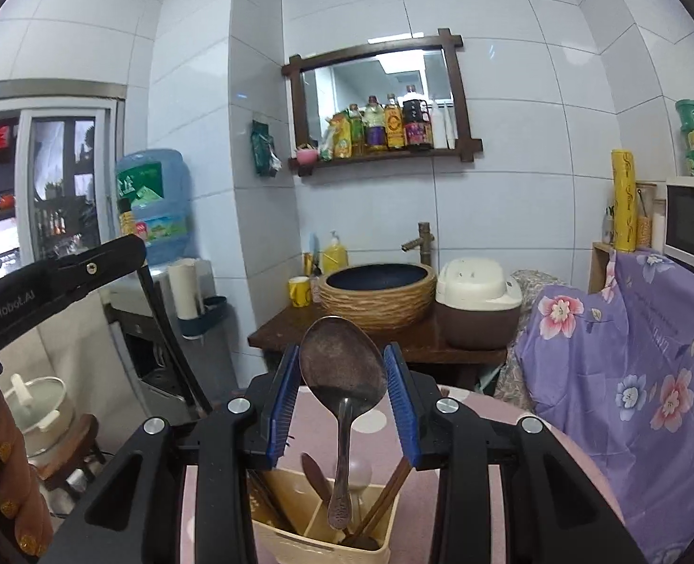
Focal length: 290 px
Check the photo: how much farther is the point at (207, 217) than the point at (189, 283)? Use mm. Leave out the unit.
152
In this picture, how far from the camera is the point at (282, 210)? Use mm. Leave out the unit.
1133
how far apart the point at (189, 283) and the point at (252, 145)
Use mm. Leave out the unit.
524
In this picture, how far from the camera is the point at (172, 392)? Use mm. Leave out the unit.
839
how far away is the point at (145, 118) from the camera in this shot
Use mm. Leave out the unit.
899
